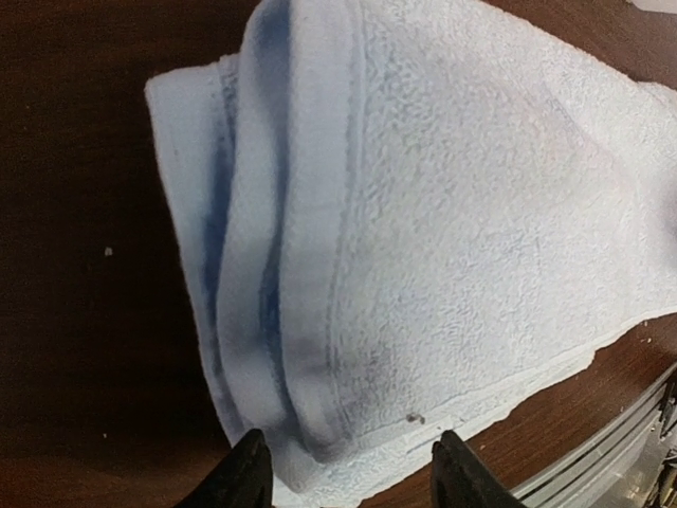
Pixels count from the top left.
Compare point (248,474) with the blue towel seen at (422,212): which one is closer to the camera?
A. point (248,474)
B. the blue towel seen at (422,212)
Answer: A
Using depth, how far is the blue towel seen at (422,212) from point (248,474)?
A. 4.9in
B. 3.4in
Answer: B
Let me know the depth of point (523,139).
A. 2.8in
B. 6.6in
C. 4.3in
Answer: C
